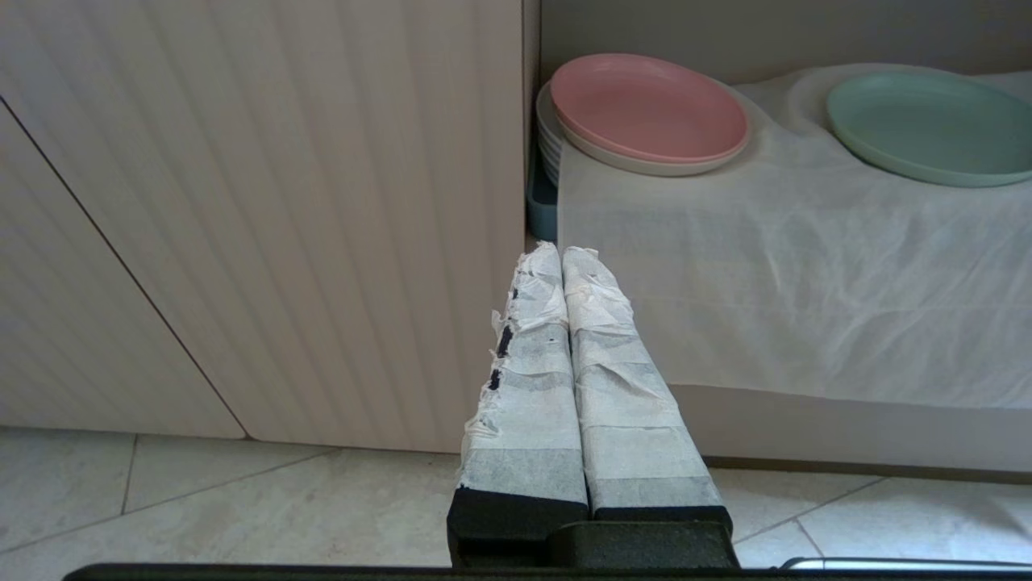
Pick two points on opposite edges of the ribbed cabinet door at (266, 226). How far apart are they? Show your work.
True size ~ 39.0 cm
Edges: (100, 226), (522, 226)
Size in the image = 522 - 100 = 422 px
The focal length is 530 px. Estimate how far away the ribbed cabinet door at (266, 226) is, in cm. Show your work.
Distance = focal length * true size / size in the image = 530 * 39.0 / 422 = 49.0 cm
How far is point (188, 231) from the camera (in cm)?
47.6
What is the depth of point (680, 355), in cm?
57.0
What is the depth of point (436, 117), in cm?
38.0
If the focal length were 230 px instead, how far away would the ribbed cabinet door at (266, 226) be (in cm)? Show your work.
Distance = focal length * true size / size in the image = 230 * 39.0 / 422 = 21.3 cm
